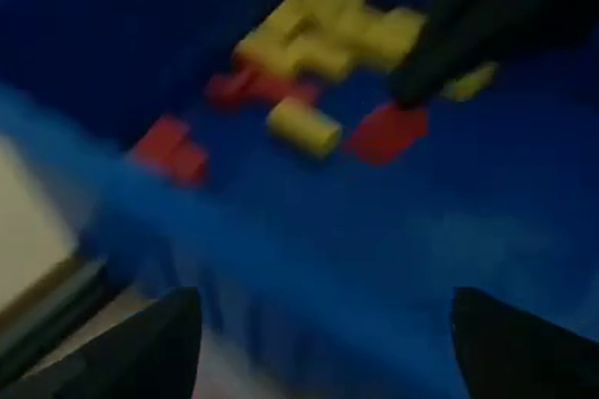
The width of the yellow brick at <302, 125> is 1.4 inches.
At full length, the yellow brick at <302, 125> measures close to 2.7 inches.
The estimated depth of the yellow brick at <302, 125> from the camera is 17.9 inches.
